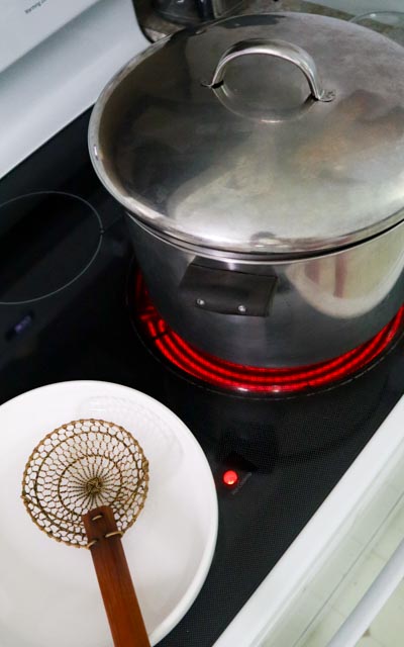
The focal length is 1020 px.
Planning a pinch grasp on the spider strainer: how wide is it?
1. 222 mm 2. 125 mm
2
